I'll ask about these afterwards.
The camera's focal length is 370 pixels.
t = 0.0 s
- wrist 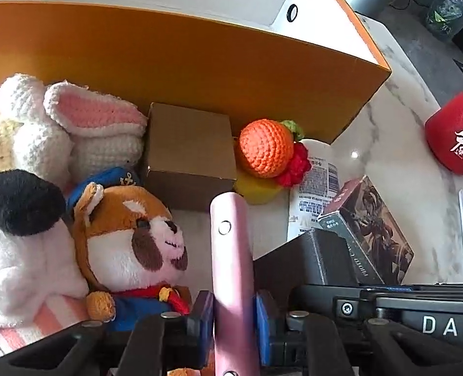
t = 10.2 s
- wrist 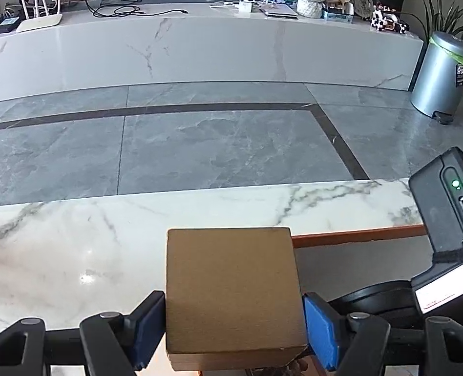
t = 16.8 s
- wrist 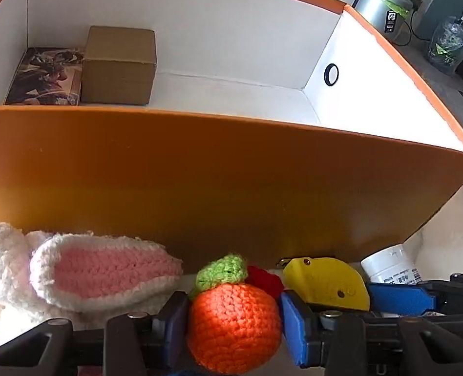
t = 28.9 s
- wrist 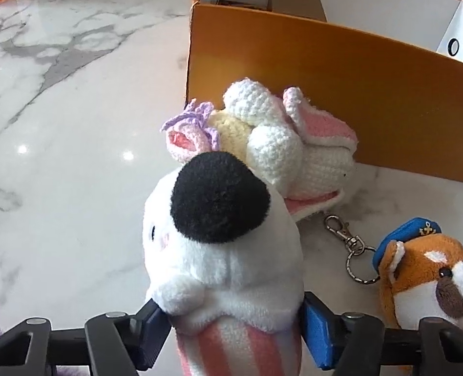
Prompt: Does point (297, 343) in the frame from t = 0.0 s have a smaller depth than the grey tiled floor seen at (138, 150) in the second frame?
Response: yes

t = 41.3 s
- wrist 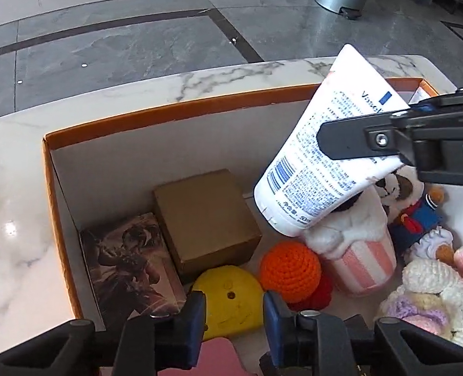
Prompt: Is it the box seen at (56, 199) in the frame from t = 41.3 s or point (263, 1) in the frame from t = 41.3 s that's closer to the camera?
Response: the box seen at (56, 199) in the frame from t = 41.3 s

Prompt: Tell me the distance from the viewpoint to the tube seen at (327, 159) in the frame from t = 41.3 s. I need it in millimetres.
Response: 171mm

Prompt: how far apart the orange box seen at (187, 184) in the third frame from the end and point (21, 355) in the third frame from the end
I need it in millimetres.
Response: 92mm

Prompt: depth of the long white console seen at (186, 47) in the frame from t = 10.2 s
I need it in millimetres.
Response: 1429mm

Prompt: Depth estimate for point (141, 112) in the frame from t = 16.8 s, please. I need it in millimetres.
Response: 115mm

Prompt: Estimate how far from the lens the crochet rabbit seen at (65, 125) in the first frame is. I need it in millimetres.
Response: 187mm

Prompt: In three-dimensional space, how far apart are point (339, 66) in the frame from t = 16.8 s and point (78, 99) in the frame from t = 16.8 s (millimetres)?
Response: 237mm

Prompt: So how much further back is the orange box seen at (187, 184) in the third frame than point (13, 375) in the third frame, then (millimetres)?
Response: 88mm

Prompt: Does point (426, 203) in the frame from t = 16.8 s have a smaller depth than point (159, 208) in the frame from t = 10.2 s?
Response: yes

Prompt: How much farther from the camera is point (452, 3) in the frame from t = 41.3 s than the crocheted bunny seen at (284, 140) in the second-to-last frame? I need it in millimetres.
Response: 1915mm

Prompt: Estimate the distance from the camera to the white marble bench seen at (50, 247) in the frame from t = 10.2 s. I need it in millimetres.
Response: 357mm

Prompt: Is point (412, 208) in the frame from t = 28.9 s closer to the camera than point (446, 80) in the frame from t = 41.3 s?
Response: yes

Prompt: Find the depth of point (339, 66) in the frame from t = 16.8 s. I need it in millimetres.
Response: 330mm

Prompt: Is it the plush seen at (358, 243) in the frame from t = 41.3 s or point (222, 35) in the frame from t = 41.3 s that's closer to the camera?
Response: the plush seen at (358, 243) in the frame from t = 41.3 s

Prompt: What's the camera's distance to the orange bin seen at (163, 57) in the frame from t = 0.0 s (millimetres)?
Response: 214mm

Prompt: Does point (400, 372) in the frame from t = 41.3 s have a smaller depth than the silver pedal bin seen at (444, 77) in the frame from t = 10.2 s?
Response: yes

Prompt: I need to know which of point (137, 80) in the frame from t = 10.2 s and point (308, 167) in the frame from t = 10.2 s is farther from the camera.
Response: point (137, 80) in the frame from t = 10.2 s

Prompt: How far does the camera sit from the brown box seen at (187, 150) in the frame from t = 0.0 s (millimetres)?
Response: 232mm

